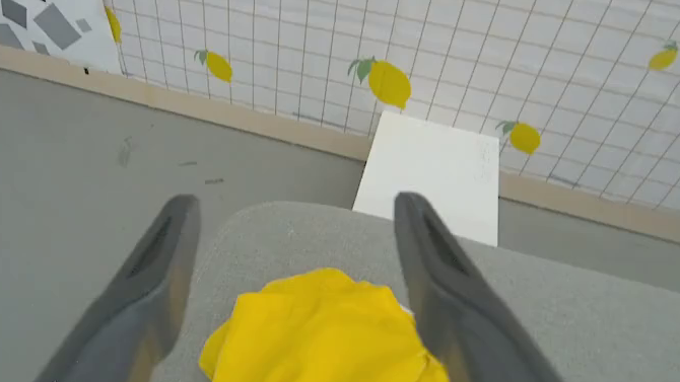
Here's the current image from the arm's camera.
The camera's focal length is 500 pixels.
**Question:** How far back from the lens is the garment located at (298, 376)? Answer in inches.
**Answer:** That's 10.8 in.

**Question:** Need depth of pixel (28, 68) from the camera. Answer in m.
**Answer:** Somewhere near 1.089 m.

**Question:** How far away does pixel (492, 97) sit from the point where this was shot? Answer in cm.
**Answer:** 88.2 cm.

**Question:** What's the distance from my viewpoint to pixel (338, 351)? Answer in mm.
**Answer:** Approximately 283 mm.

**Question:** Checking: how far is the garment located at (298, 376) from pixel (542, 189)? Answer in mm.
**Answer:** Close to 831 mm.

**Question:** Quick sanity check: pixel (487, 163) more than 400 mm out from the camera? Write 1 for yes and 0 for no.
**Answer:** 1

